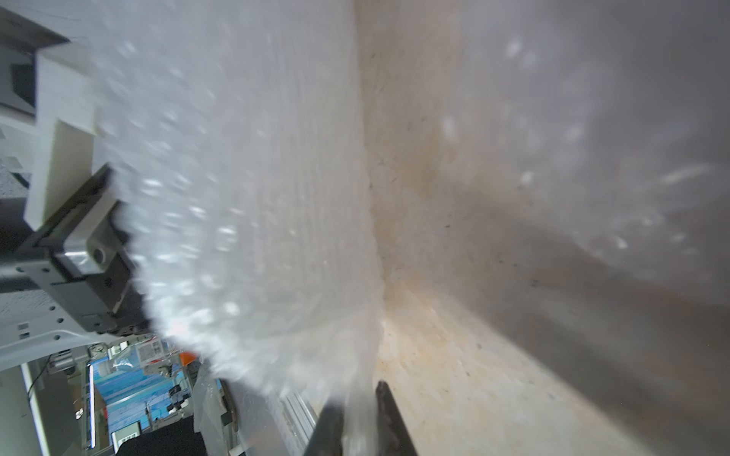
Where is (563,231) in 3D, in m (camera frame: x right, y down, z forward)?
(0.062, -0.002, 0.079)

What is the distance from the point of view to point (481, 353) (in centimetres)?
10.8

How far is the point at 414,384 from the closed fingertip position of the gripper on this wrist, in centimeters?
6.2

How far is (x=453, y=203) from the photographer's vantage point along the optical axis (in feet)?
0.340

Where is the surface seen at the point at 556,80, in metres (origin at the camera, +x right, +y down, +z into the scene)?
(0.056, -0.042, 0.073)

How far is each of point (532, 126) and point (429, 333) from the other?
0.302 feet

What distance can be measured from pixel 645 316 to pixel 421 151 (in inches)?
3.32

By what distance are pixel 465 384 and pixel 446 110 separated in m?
0.111

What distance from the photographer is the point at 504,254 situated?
0.304 ft

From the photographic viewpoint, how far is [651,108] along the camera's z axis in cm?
6.1

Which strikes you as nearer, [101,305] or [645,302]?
[645,302]

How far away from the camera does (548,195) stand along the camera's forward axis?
0.080 metres

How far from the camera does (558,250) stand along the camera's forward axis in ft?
0.264

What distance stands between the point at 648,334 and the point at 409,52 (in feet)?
0.380

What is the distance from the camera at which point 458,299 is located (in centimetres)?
11.1

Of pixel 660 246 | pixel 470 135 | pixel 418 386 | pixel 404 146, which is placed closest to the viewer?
pixel 660 246

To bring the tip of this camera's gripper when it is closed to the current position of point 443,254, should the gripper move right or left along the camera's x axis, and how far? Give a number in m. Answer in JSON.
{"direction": "right", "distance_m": 0.035}

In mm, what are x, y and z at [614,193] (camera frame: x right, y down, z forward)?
(68, -11, 69)

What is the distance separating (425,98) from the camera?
0.102 meters

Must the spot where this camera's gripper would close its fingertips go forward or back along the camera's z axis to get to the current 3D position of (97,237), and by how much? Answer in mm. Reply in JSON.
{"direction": "forward", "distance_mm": 41}

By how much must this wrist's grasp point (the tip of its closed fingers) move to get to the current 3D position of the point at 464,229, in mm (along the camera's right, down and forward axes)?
(41, -53, 7)

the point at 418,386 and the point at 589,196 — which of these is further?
the point at 418,386

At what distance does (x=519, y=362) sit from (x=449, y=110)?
0.304ft

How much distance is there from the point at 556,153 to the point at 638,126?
0.66 inches

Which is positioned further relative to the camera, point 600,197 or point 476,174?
point 476,174

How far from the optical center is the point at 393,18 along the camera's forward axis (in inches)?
4.13

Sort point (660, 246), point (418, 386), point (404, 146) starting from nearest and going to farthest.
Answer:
point (660, 246)
point (404, 146)
point (418, 386)
